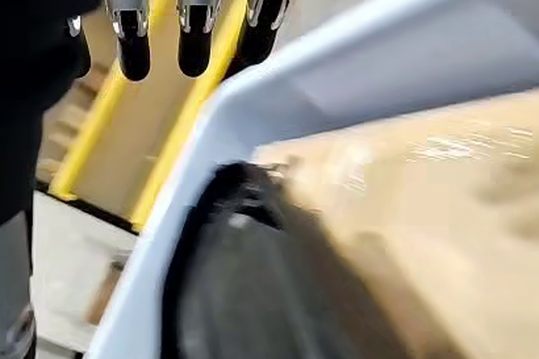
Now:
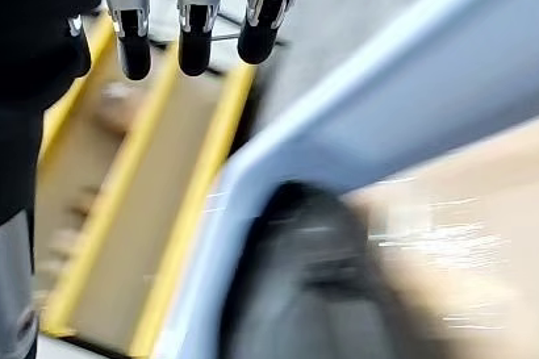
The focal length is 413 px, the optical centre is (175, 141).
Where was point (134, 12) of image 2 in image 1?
on the gripper
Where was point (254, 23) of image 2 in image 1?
on the gripper
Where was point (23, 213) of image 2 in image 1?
on the gripper
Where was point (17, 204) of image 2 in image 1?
on the gripper
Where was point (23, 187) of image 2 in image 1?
on the gripper
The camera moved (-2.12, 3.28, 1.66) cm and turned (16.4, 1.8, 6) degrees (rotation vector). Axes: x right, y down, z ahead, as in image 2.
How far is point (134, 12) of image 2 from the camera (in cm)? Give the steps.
Match in image 1: it moves with the camera, so can't triangulate
Depth by eye ≈ 15.5 cm
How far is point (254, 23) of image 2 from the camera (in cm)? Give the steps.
Match in image 1: it moves with the camera, so can't triangulate
Depth by eye ≈ 16.7 cm
